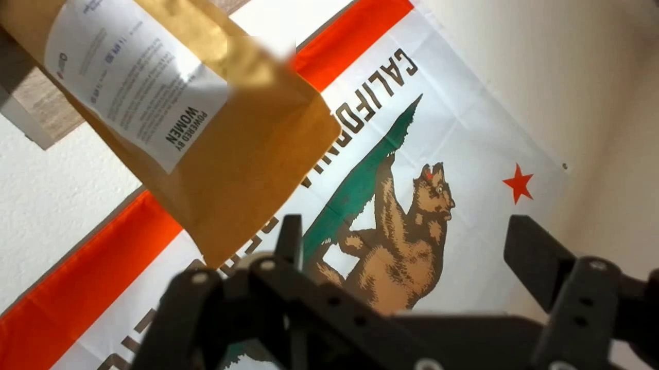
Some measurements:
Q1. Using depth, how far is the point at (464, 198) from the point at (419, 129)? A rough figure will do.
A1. Approximately 9 in

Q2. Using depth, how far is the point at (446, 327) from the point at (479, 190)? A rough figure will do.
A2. Approximately 43 in

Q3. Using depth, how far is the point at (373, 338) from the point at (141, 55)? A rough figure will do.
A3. Approximately 9 in

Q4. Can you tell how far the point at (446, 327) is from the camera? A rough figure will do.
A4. Approximately 4 in

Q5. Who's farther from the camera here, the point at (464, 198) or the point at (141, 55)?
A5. The point at (464, 198)

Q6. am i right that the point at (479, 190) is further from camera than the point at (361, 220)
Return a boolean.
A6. True

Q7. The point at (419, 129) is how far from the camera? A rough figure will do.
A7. Approximately 42 in

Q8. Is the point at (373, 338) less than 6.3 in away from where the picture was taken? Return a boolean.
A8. True

